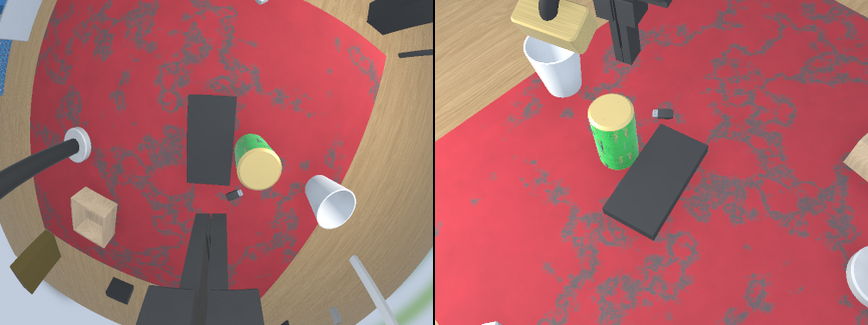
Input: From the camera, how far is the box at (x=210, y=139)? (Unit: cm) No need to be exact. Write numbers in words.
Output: thirty-five centimetres
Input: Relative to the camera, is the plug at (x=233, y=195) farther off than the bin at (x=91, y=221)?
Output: no
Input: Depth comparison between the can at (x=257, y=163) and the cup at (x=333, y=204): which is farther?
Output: the cup
